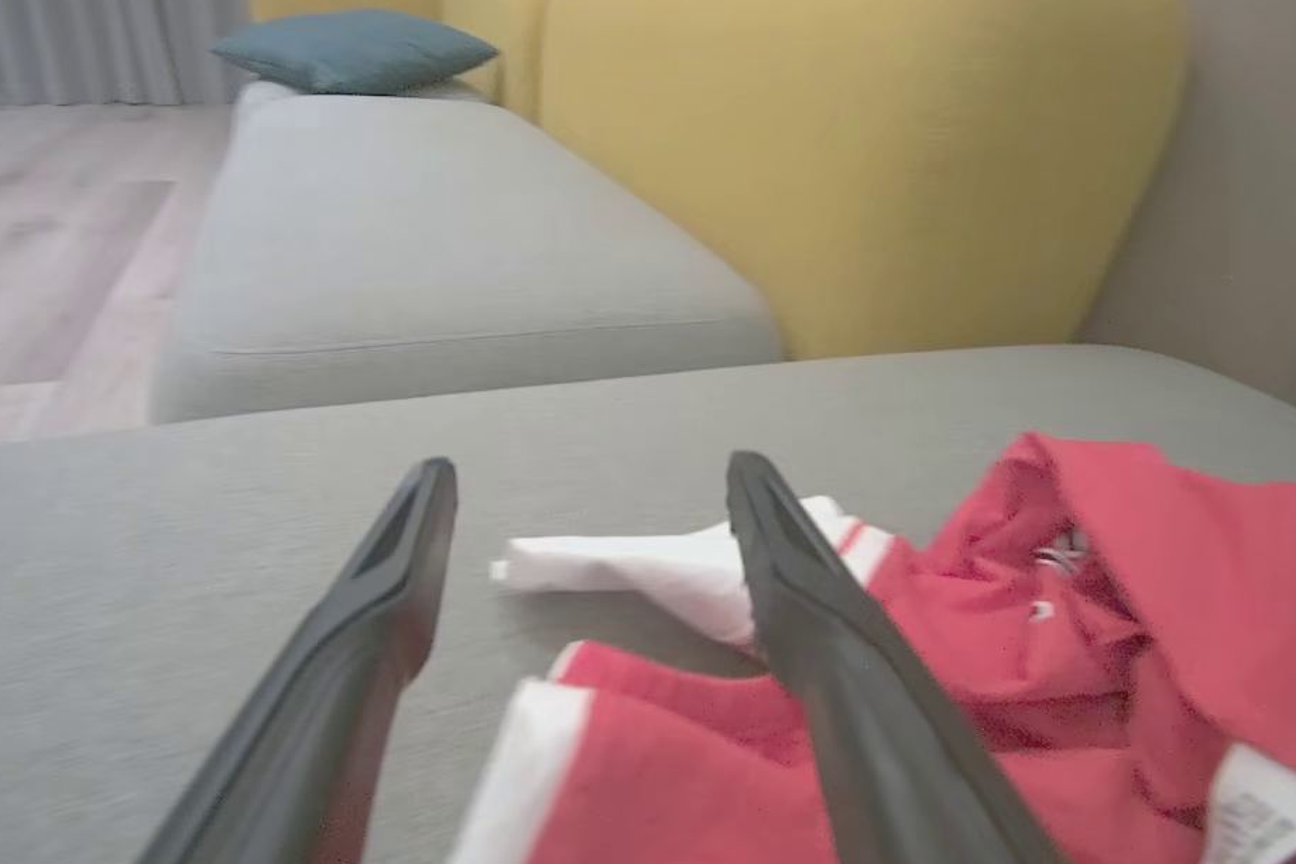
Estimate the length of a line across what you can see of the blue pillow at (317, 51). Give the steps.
Physical size ≈ 64.3 cm
Opposite edges: (213, 51), (496, 51)
Size in the image = 496 − 213 = 283 px
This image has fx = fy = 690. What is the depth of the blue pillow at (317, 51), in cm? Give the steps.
Distance = focal length × physical size ÷ size in the image = 690 × 64.3 ÷ 283 = 156.8 cm
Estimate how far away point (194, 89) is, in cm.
309.1
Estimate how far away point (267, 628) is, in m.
0.242
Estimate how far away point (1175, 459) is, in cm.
39.4
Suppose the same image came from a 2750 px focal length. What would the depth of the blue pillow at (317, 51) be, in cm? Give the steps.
Distance = focal length × physical size ÷ size in the image = 2750 × 64.3 ÷ 283 = 624.8 cm
